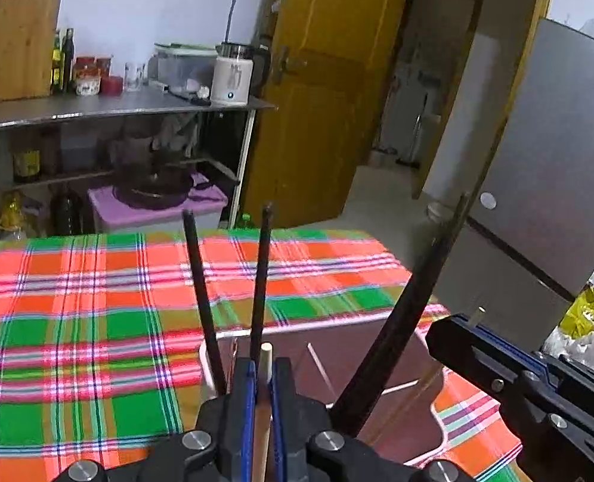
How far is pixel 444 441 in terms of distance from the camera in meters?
0.20

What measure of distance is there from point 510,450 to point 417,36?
381.0 cm

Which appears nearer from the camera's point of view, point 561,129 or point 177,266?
point 177,266

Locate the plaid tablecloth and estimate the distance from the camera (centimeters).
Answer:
[31,363], 25.9 centimeters

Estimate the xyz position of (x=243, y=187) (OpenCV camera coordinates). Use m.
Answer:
(-0.243, -0.243, 1.648)

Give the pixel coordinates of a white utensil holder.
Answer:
(440, 438)

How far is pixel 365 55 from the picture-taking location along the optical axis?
5.691 ft

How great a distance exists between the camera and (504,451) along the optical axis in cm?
30.7

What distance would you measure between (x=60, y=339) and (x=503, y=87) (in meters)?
3.02

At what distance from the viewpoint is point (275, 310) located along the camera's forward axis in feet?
1.35

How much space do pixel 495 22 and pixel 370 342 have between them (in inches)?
120.29

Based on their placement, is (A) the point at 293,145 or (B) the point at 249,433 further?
(A) the point at 293,145

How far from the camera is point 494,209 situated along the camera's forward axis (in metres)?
1.10

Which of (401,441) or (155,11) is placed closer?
(401,441)

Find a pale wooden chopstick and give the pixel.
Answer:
(264, 363)

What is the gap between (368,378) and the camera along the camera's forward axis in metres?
0.18

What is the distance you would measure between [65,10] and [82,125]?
50.3 centimetres

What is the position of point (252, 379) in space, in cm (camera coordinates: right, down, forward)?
(-1.3, 4.1, 10.3)

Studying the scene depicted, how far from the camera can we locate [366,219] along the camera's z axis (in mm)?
2477

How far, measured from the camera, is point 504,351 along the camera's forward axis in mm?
122
